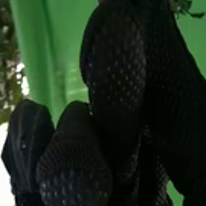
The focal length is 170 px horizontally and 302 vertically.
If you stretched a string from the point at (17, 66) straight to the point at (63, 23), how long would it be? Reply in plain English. About 1.71 meters apart.
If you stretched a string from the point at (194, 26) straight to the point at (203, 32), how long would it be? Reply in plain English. About 0.06 meters apart.
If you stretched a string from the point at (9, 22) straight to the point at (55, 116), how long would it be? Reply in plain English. About 1.63 meters apart.
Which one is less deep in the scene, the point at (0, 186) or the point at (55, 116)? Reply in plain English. That's the point at (55, 116).
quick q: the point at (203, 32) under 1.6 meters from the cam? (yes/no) Yes.
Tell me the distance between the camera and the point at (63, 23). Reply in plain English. It's roughly 1.24 meters from the lens.
